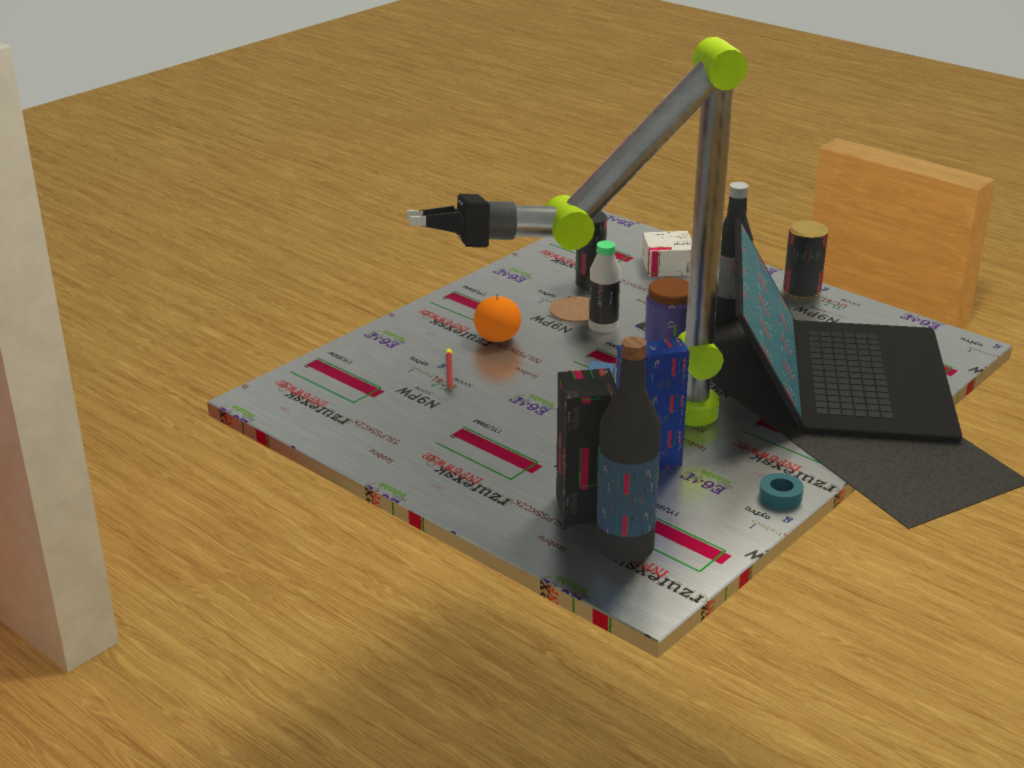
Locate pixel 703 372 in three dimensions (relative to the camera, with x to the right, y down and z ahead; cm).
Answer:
(27.8, -1.7, 208.1)

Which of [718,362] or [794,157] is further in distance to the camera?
[794,157]

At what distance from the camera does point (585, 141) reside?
5.78 metres

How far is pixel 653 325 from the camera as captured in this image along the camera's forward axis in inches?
87.37

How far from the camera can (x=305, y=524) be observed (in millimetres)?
3512

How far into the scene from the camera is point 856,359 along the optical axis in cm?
226.8

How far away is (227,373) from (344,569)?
1023mm

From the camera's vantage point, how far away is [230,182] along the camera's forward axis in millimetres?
5415

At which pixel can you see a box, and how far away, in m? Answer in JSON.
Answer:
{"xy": [580, 440], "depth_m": 1.846}

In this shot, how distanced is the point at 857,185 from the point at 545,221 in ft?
8.93

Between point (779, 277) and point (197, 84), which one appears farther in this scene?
point (197, 84)

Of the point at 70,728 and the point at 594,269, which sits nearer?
the point at 594,269

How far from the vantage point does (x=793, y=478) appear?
6.467 feet

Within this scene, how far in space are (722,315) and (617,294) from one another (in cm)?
19.2

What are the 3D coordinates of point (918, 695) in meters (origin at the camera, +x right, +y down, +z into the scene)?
(0.845, 0.648, 2.981)

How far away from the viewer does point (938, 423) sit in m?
2.10

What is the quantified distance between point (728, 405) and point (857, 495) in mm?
1553

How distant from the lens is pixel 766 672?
304.3 cm
